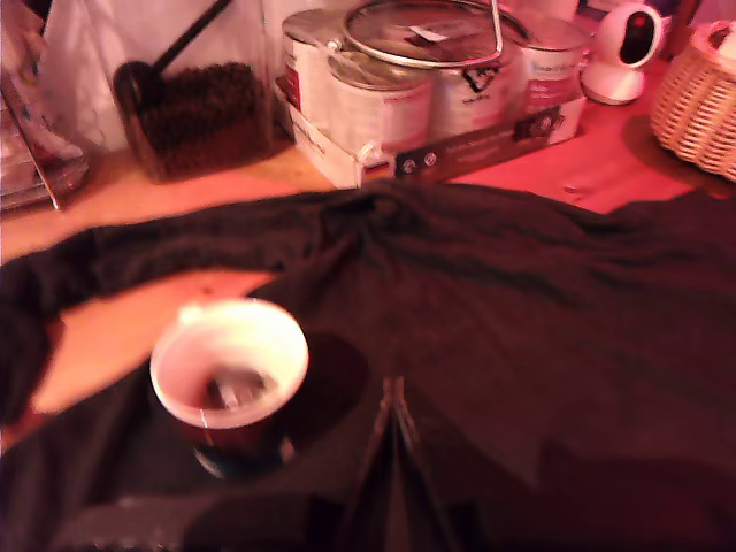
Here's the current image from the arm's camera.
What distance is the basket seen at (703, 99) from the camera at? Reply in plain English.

The basket seen at (703, 99) sits about 0.545 meters away.

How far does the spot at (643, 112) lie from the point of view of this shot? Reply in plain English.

Maybe 0.694 meters.

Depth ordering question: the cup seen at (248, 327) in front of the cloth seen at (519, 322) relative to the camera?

Yep

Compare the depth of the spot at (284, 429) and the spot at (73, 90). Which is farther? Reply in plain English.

Probably the spot at (73, 90).

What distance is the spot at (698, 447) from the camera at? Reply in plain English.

The depth is 0.341 meters.

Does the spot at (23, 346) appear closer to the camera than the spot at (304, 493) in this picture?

Nope

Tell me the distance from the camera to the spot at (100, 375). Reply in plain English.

It's 0.365 meters away.

